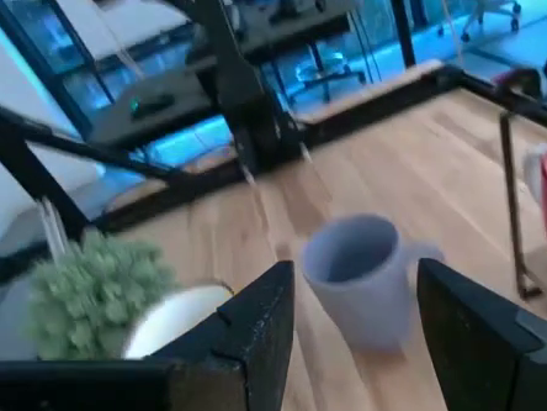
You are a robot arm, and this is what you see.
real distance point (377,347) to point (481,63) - 304 centimetres
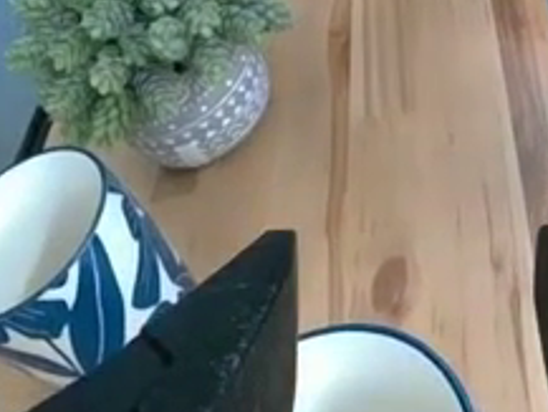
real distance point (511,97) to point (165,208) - 20 centimetres
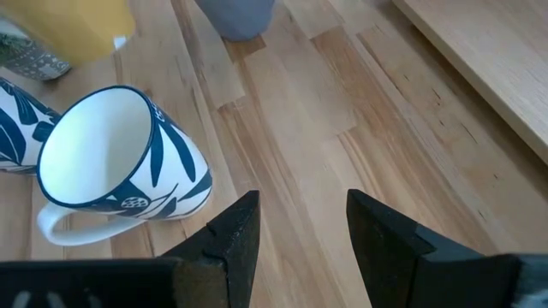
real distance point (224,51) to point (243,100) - 8 centimetres
